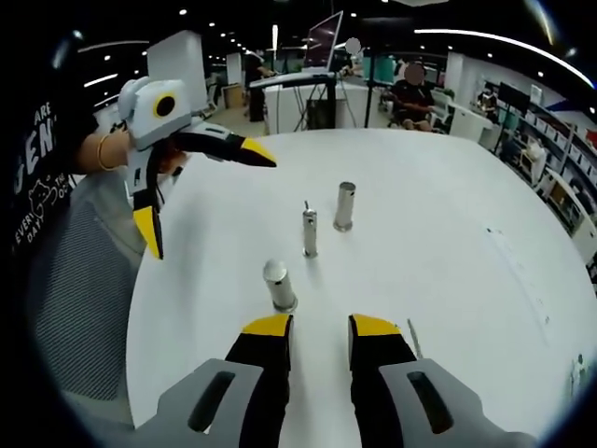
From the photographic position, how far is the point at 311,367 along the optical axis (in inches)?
5.71

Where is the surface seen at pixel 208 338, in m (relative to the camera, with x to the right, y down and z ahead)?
(-0.105, 0.114, 0.159)

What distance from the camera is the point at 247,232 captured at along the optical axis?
0.855 feet

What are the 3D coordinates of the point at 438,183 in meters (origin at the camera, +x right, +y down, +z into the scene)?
(0.272, -0.094, 0.349)

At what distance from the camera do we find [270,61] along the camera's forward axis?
304.9 cm

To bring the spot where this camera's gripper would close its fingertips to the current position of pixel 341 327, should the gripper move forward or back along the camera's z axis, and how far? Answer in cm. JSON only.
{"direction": "forward", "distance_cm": 4.7}

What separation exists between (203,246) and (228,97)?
16.365ft

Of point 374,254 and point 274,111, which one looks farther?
point 274,111

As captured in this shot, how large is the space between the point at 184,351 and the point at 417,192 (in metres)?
0.42

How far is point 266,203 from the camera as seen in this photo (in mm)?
304

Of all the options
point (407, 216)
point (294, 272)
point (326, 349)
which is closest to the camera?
point (326, 349)

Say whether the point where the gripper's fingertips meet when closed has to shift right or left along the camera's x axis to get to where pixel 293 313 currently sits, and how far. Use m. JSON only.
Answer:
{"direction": "left", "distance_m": 0.022}

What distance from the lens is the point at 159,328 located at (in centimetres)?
15.6

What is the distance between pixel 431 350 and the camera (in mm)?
143

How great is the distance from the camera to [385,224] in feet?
0.88

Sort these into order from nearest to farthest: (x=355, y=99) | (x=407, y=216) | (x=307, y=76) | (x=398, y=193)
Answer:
(x=407, y=216)
(x=398, y=193)
(x=307, y=76)
(x=355, y=99)

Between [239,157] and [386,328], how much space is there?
21.8 cm

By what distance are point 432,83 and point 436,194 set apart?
5852 millimetres

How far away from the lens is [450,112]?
7.830 ft

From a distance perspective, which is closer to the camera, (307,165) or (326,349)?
(326,349)

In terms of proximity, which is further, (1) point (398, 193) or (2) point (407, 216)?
(1) point (398, 193)

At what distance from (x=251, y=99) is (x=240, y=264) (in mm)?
3635

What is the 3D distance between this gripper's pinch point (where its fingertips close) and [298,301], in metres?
0.07

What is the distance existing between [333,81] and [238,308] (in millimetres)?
824

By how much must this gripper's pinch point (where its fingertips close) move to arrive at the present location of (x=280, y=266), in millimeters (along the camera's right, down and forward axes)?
(-28, -32, 22)

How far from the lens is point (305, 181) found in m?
0.34

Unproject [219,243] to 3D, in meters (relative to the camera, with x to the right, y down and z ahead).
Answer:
(-0.124, 0.022, 0.247)
